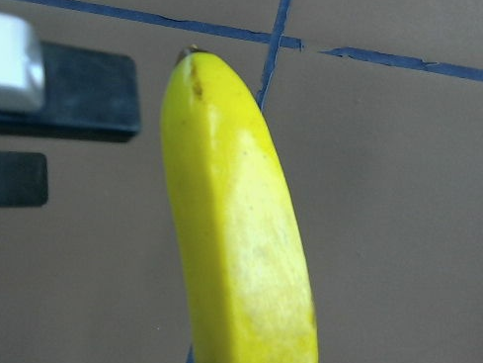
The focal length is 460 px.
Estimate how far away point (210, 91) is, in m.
0.13
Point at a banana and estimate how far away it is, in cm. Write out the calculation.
Pixel: (246, 275)
Edges: (177, 232), (293, 213)
Apparent size = √((293 - 177)² + (232 - 213)²) = 118 px
Physical size ≈ 3.4 cm
Distance = focal length × physical size / apparent size = 460 × 3.4 / 118 = 13.3 cm
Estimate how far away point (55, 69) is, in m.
0.15
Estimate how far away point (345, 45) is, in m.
0.40
